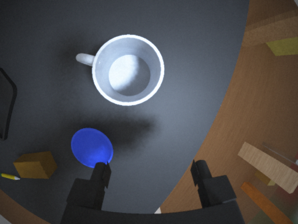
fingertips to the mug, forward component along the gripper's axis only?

Around 13 cm

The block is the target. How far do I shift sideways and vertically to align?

Left by 22 cm, then down by 7 cm

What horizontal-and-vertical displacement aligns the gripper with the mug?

Left by 4 cm, then up by 7 cm

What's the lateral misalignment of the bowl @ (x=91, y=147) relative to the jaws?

Left by 11 cm

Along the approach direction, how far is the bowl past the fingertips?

Around 9 cm

